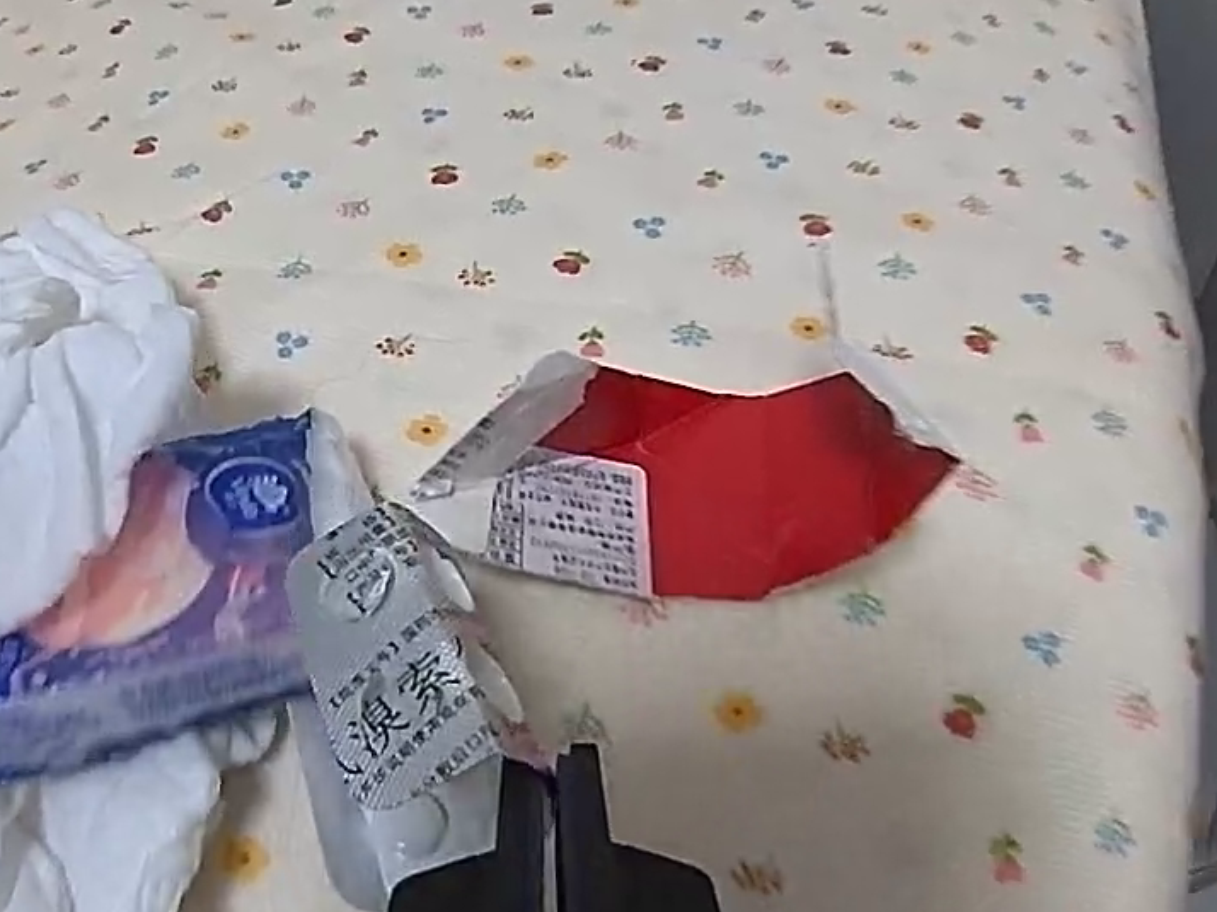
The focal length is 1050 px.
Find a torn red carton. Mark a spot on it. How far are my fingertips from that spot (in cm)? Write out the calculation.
Where the fingertips would meet: pixel (541, 796), depth ≈ 12.9 cm
Torn red carton: pixel (614, 481), depth ≈ 18.9 cm
Ahead = object depth - fingertip depth = 18.9 - 12.9 = 6.0 cm
Right of the fingertips ≈ 1.4 cm
Down from the fingertips ≈ -4.1 cm
Total distance = √(ahead² + right² + down²) = √(6.0² + 1.4² + (-4.1)²) = 7.4 cm
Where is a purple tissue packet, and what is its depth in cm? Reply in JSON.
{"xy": [169, 634], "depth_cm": 14.0}
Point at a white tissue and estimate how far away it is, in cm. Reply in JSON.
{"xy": [17, 404], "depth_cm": 16.1}
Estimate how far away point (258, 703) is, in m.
0.142
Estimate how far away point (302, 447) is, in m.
0.168
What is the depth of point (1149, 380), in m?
0.200
